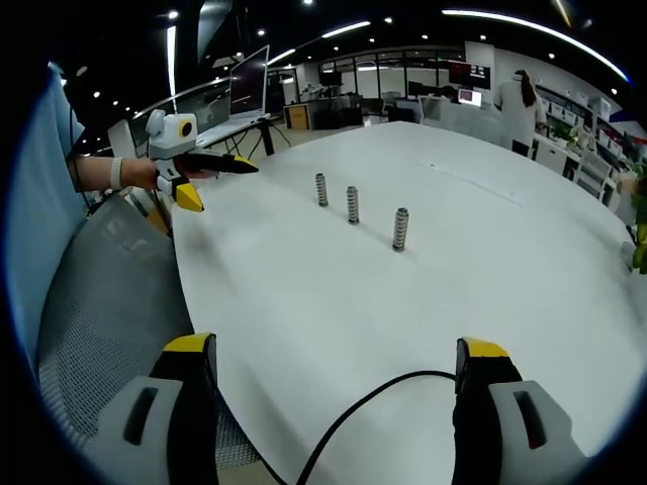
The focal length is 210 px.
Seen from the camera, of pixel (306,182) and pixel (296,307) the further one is pixel (306,182).
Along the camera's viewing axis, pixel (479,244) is 25.6 cm out.
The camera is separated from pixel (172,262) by 32.3 cm.
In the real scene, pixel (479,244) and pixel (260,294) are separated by 30.2 cm, point to point.
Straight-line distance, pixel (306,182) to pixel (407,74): 616.8 cm.
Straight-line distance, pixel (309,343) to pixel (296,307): 4.4 cm.
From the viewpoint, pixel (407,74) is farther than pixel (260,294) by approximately 386.0 cm.
